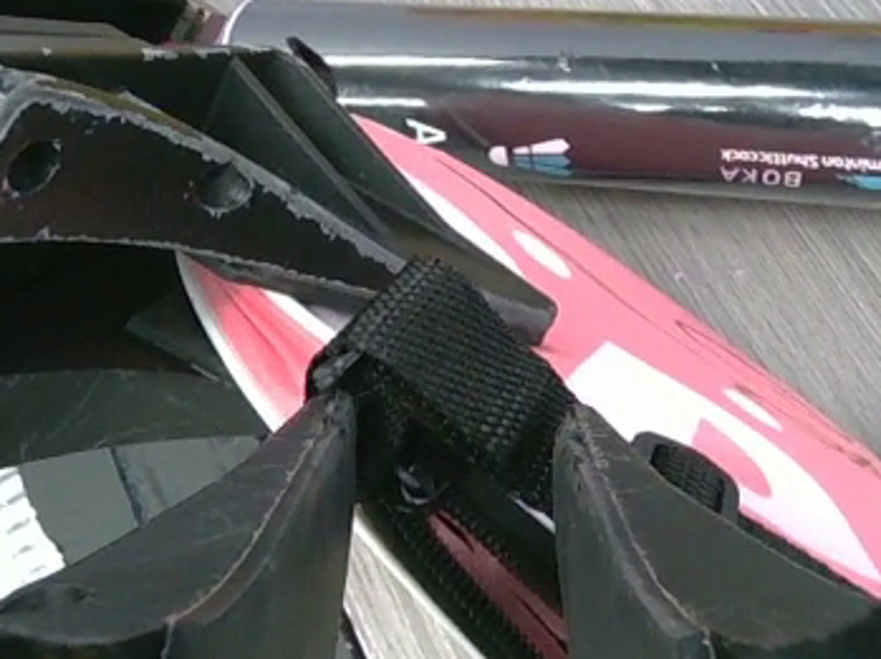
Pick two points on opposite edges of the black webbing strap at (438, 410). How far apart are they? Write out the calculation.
Real span ≈ 3.7 cm
Endpoints: (353, 322), (528, 503)
Span in pixels = √((528 − 353)² + (503 − 322)²) = 252 px
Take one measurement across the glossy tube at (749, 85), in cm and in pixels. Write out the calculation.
Real span ≈ 6.0 cm
Endpoints: (745, 195), (752, 21)
Span in pixels = √((752 − 745)² + (195 − 21)²) = 174 px
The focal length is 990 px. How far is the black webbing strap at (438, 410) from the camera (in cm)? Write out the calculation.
Distance from the camera = focal length × real span ÷ span in pixels = 990 × 3.7 ÷ 252 = 14.5 cm
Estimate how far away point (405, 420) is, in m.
0.147
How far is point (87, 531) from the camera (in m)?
0.406
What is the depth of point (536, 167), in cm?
36.3
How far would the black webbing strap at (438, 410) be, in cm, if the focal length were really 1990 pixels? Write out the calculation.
Distance from the camera = focal length × real span ÷ span in pixels = 1990 × 3.7 ÷ 252 = 29.2 cm
